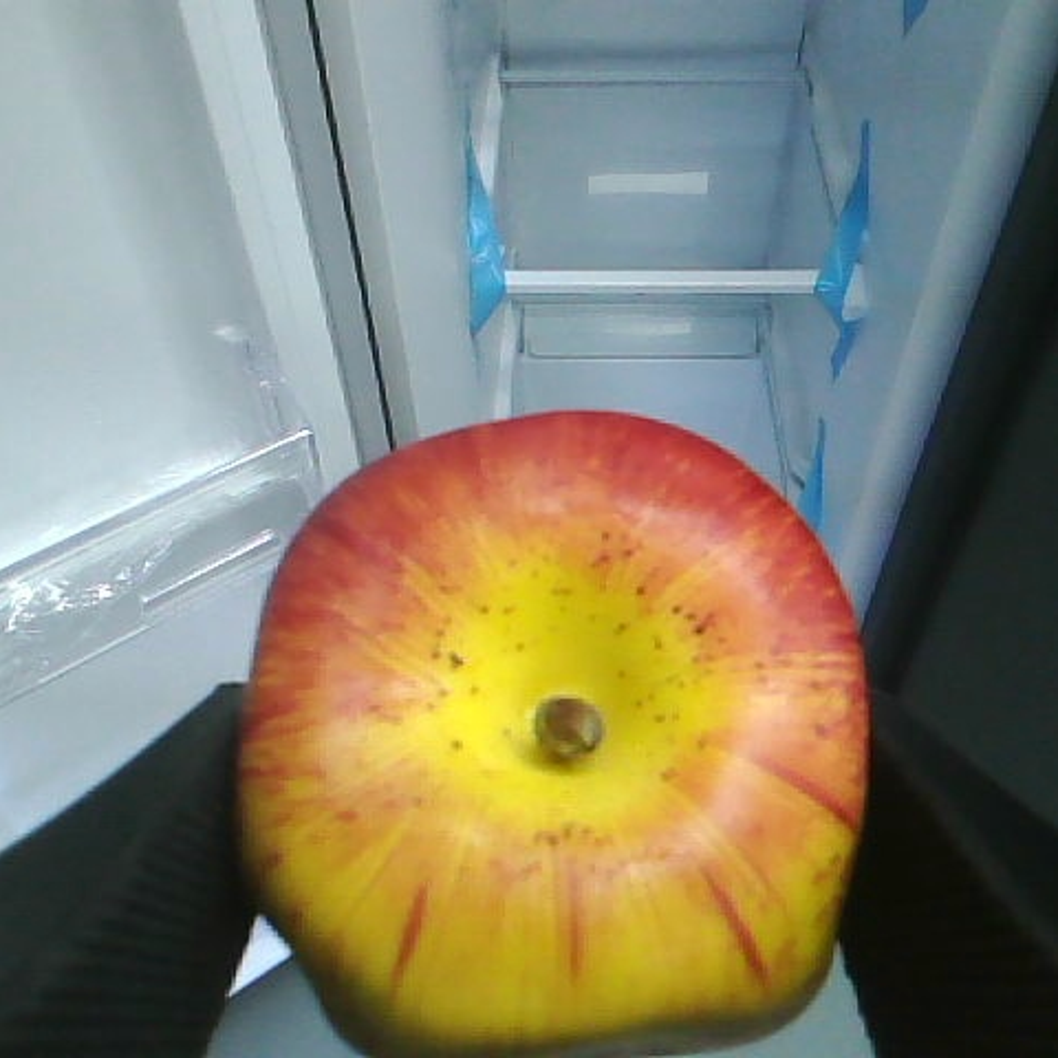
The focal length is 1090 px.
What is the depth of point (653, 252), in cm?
117.5
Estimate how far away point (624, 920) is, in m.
0.088
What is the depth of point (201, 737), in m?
0.096
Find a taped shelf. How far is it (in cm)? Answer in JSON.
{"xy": [660, 281], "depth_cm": 79.4}
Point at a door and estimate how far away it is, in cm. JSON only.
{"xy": [54, 331], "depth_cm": 49.3}
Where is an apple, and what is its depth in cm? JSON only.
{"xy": [556, 726], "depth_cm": 9.5}
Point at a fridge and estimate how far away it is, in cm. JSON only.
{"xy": [660, 133], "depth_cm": 106.8}
